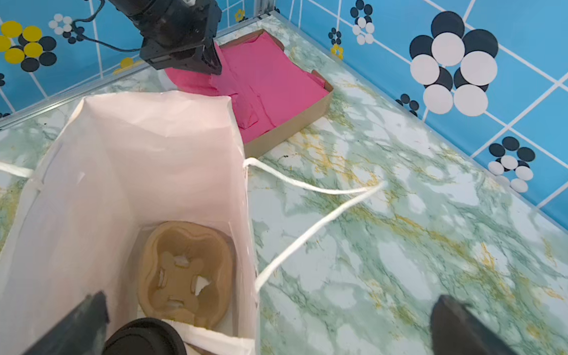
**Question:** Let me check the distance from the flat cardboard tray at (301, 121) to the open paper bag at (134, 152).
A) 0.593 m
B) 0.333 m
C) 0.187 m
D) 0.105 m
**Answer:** B

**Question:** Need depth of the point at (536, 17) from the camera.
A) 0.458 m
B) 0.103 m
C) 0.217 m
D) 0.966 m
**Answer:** A

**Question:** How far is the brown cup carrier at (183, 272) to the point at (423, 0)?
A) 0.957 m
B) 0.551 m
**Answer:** B

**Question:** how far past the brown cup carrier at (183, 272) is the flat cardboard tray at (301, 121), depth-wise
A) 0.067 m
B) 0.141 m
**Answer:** B

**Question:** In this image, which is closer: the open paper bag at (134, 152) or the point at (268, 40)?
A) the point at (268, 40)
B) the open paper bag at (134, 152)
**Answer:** B

